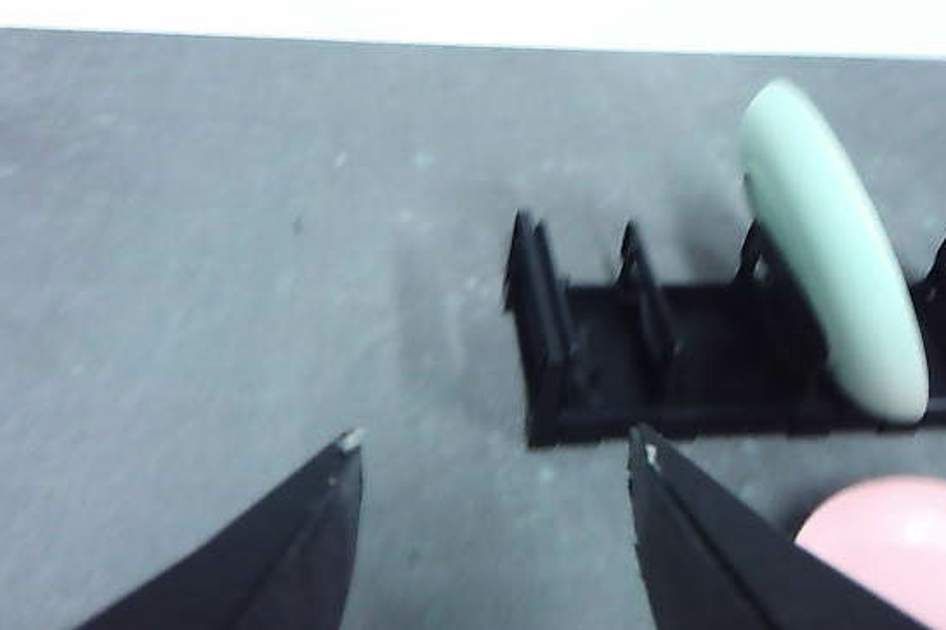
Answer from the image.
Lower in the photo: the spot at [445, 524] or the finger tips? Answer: The spot at [445, 524].
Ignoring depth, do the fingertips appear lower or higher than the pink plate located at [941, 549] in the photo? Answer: Higher.
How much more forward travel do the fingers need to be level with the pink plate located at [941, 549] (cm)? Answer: Approx. 23.1 centimetres.
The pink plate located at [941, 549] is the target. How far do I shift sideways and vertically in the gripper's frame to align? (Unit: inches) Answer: 9.1 inches to the right and 8.4 inches down.
